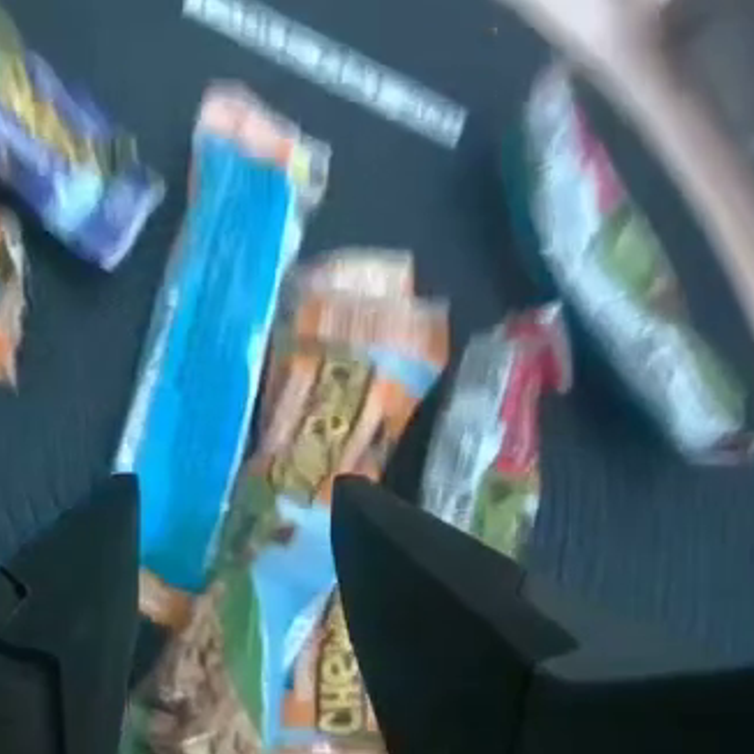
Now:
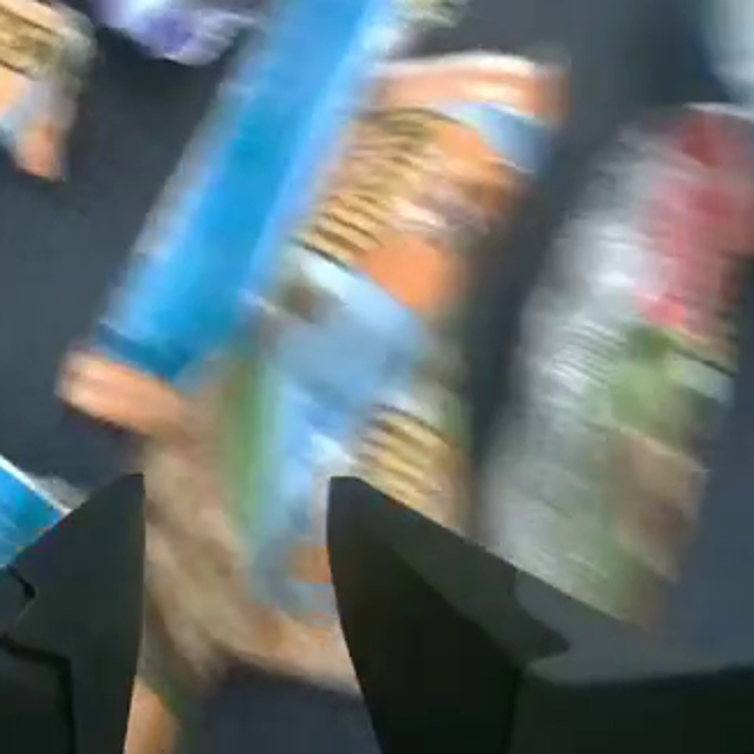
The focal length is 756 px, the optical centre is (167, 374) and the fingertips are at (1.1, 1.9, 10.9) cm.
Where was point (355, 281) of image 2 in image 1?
[308, 510]
